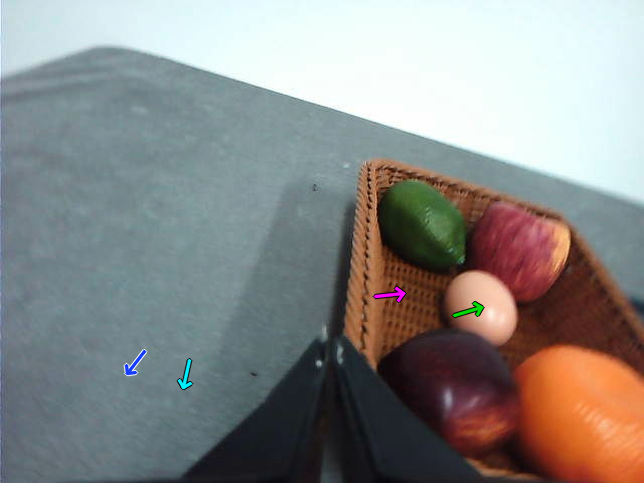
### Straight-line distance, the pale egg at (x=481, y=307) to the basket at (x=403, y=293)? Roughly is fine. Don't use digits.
Sixty-four millimetres.

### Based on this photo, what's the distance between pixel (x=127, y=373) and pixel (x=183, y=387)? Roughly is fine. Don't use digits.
Twenty-nine millimetres.

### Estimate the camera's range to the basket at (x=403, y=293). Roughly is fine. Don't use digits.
Three hundred forty-one millimetres.

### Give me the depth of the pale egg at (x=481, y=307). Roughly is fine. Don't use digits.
Two hundred ninety-four millimetres.

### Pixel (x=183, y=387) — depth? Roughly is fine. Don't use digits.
Two hundred thirty-nine millimetres.

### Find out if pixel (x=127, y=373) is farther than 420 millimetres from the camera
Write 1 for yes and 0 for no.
0

